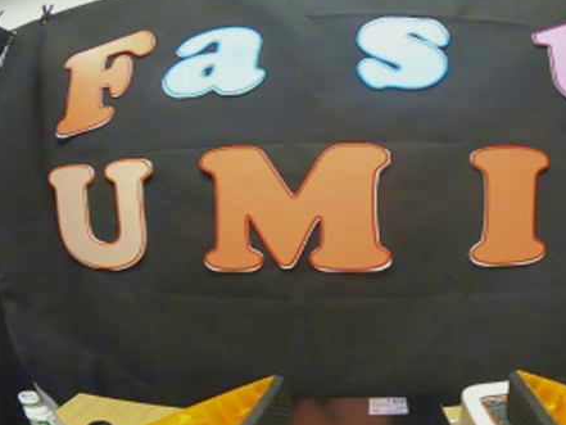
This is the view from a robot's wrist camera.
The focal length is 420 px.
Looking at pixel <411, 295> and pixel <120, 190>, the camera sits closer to pixel <411, 295>.
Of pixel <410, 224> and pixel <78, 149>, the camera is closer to pixel <410, 224>.
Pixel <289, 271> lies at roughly 0.855 metres from the camera.
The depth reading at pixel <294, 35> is 0.876 metres.
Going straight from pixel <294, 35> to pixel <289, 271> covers 0.593 metres.
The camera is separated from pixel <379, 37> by 0.844 metres.
